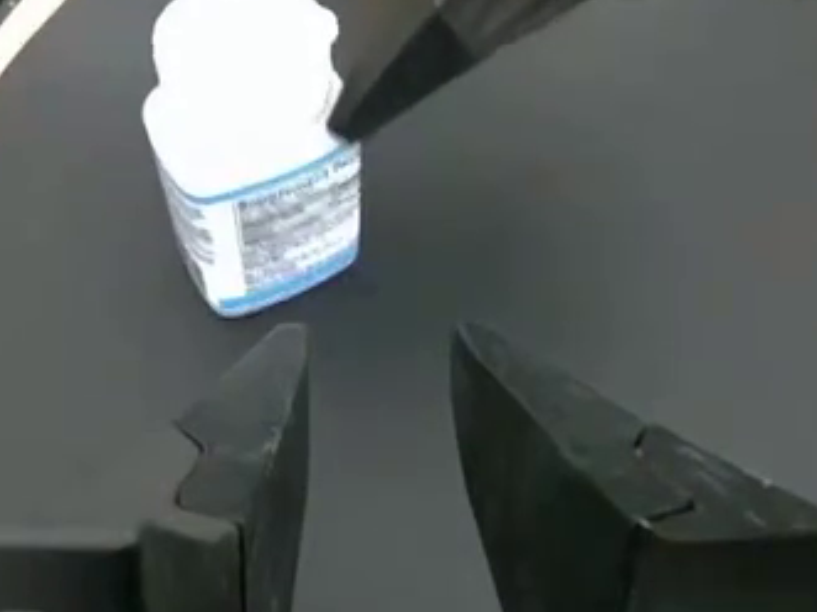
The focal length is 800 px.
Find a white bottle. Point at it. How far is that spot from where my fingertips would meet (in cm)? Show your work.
Where the fingertips would meet: at (380, 353), depth ≈ 10.9 cm
White bottle: at (257, 166), depth ≈ 18.3 cm
Forward = object depth - fingertip depth = 18.3 - 10.9 = 7.4 cm
Right of the fingertips ≈ -2.1 cm
Down from the fingertips ≈ -3.0 cm
Total distance = sqrt(forward^2 + right^2 + down^2) = sqrt(7.4^2 + (-2.1)^2 + (-3.0)^2) = 8.3 cm
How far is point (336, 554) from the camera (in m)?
0.190
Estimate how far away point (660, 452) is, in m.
0.068
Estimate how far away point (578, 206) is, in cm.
24.9
